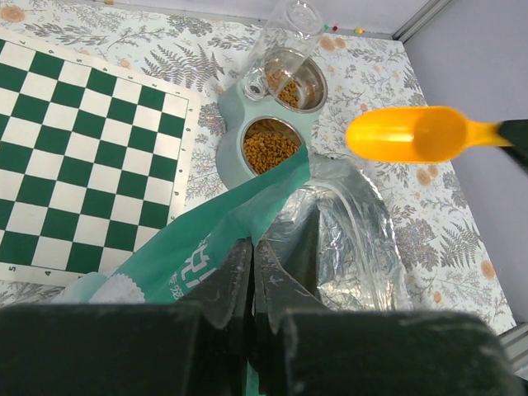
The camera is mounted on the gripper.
The scoop seen at (x=421, y=135) is roughly 0.06 m across.
From the viewpoint of this photo, the scoop seen at (x=421, y=135) is 0.38 m away.
